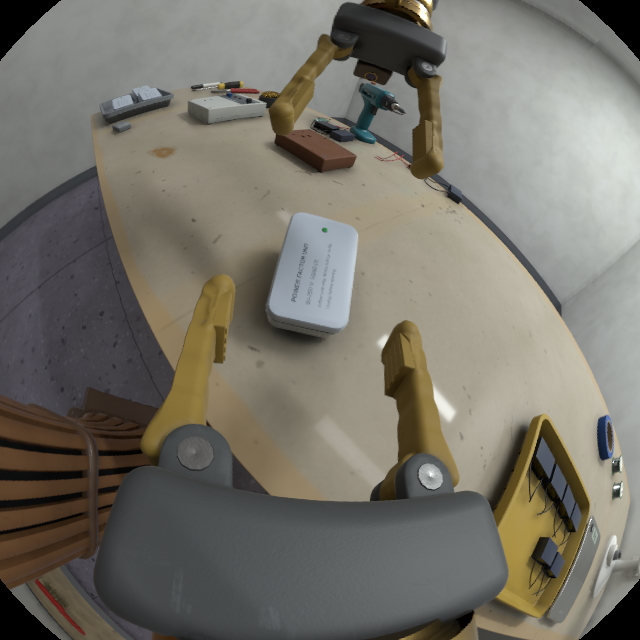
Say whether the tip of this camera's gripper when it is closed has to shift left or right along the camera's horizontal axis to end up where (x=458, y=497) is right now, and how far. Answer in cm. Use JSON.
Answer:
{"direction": "right", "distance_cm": 3.7}

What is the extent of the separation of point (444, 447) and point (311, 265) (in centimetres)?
15.3

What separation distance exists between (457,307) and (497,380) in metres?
0.106

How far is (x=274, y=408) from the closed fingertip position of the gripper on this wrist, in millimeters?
81

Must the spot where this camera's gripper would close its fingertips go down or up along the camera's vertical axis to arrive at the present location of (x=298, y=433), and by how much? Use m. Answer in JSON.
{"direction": "down", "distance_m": 0.083}

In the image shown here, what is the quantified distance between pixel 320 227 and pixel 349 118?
3655 millimetres

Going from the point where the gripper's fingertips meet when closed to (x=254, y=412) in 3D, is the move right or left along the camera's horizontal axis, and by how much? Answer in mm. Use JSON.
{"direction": "left", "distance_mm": 44}

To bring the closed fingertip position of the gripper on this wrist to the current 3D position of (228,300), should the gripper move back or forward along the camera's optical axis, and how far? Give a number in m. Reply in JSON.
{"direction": "back", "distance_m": 0.028}

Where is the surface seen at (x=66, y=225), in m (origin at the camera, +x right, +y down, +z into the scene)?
(-1.696, -0.632, 0.944)

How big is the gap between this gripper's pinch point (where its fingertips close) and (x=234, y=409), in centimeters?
9.2

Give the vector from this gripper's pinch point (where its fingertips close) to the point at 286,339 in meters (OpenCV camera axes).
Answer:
(-0.024, 0.016, 0.066)

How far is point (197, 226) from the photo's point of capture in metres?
0.236

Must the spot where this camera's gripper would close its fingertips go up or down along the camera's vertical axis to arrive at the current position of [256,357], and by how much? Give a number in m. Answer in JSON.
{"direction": "down", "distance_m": 0.029}

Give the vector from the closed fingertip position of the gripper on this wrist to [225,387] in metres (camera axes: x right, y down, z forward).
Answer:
(-0.067, 0.050, 0.035)

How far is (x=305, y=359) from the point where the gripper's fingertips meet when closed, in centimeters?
7.0

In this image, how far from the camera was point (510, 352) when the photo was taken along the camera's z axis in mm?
272

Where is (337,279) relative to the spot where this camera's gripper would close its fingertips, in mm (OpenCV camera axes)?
(17, -31, 53)

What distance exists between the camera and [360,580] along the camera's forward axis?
0.96 inches

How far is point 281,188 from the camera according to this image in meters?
0.303

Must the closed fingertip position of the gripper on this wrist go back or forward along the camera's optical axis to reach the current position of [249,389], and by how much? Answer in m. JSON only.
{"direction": "forward", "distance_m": 0.039}
